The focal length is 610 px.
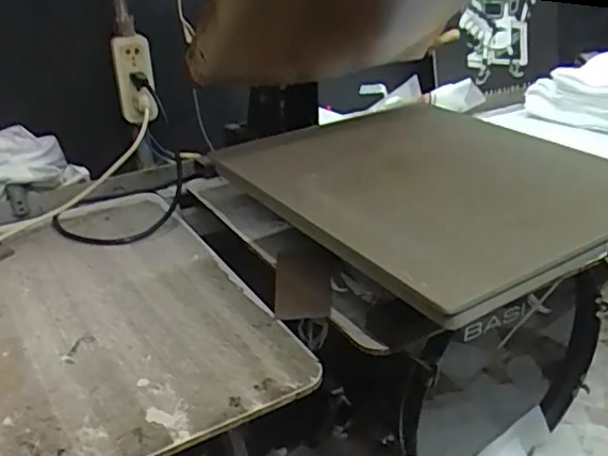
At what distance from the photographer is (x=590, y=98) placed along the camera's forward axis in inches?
45.48

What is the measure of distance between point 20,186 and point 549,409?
126.0cm

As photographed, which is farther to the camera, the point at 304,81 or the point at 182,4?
the point at 182,4

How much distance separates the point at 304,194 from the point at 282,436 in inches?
38.82

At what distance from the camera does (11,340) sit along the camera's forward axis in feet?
2.188

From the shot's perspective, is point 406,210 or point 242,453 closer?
point 406,210

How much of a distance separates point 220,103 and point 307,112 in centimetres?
18.5

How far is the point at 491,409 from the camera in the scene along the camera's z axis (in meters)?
1.582

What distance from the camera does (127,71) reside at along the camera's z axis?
3.380 ft

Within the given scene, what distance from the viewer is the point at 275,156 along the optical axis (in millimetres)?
771

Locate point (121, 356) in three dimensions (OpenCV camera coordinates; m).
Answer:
(-0.192, 0.135, 0.643)

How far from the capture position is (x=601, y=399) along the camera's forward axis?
5.150ft

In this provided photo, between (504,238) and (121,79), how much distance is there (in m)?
0.704

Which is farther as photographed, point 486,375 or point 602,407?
point 486,375

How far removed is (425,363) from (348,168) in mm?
526

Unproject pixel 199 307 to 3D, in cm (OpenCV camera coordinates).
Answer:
(-12.2, 9.3, 71.3)

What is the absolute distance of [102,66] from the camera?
1.035 metres

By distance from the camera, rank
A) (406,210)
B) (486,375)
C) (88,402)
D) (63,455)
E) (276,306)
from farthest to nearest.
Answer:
(486,375) → (276,306) → (406,210) → (88,402) → (63,455)

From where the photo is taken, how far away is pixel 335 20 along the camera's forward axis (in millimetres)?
639

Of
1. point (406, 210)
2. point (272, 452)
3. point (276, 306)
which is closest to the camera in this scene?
point (406, 210)

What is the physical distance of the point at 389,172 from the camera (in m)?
0.726

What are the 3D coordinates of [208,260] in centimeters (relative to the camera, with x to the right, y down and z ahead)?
(-12.6, 4.3, 80.4)
